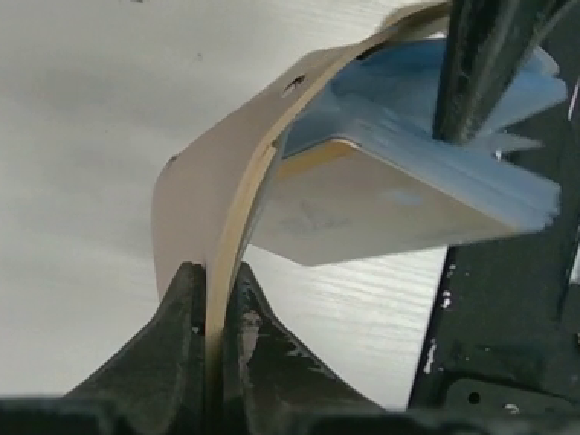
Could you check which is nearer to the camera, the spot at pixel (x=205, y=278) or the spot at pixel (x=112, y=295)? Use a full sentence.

Of the spot at pixel (x=205, y=278) and the spot at pixel (x=112, y=295), the lower depth value goes to the spot at pixel (x=205, y=278).

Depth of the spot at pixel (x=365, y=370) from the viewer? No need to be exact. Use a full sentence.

The distance from the camera to the spot at pixel (x=365, y=370) comes out to 14 inches.

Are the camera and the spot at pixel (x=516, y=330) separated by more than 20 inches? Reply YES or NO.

NO

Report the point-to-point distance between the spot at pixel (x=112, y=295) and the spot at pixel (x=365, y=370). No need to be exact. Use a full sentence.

From the spot at pixel (x=112, y=295) to the spot at pixel (x=365, y=370) it is 5 inches.

